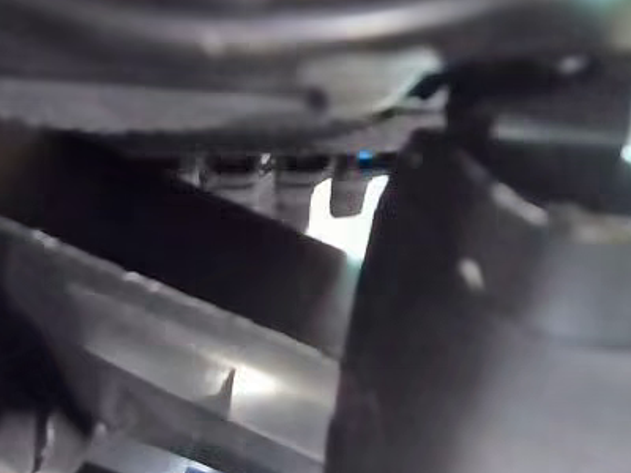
What's the depth of the dark shell located at x=168, y=347 in this frame, in centimetres? No need to be exact. -> 13
What's the camera depth reading for the spot at x=420, y=462, in centimetres? No need to be exact. -> 5
Can you estimate how far the spot at x=403, y=218 is from the dark shell located at x=168, y=347, in centimetres? No need to be exact. -> 9
The spot at x=56, y=166 closer than 6 centimeters to the lens? -> No
The spot at x=376, y=295: more than 15 centimeters from the lens or not? -> No
Depth estimate for the spot at x=363, y=106, please. I need it in centimetres. No need to be exact. -> 5
Which of the two, the spot at x=403, y=218 or the spot at x=19, y=331, is further from the camera? -> spot at x=19, y=331
